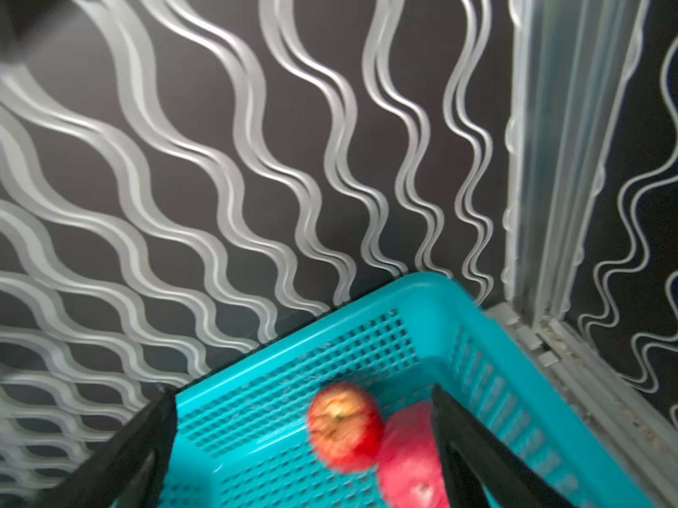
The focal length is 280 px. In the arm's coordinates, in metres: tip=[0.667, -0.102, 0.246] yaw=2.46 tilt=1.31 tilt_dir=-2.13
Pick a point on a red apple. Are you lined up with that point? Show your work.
Red apple: pixel (344, 420)
Where the gripper would land if lowered straight down: (407, 498)
Error right in the image ≈ -0.040 m
Error up in the image ≈ 0.050 m
Image right, in the arm's axes = (cos(yaw), sin(yaw)) = (cos(2.46), sin(2.46)) = (-0.777, 0.630)
Image up, in the arm's axes = (-sin(yaw), cos(yaw)) = (-0.630, -0.777)
Move = error right * image right + error up * image up = -0.040 * (-0.777, 0.630) + 0.050 * (-0.630, -0.777) = (0.000, -0.064) m
Target = tip + move = (0.667, -0.102) + (0.000, -0.064) = (0.667, -0.166) m
Length of the move = sqrt(0.000^2 + (-0.064)^2) = 0.064 m
Lined up (within 0.02 m)? 0.064 >= 0.02, so no
